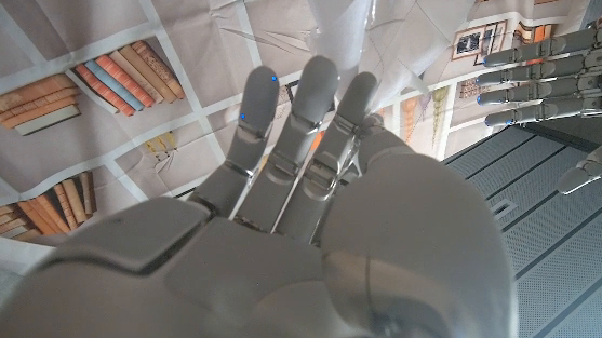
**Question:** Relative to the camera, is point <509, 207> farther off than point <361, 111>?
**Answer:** Yes.

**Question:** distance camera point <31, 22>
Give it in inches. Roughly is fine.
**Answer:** 16

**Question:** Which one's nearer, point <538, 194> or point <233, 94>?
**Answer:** point <233, 94>

